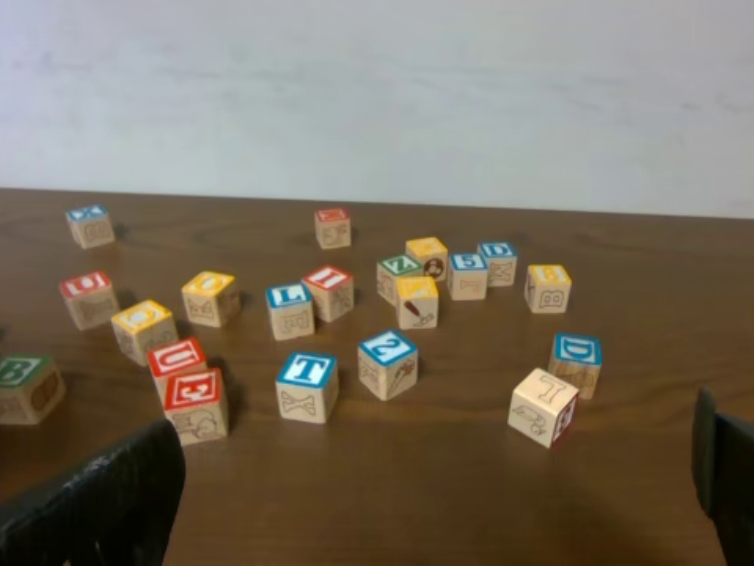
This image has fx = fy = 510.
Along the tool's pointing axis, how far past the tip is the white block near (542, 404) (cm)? 17.2 cm or so.
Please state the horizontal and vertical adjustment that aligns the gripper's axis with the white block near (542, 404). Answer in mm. Shift 63 mm right and 120 mm down.
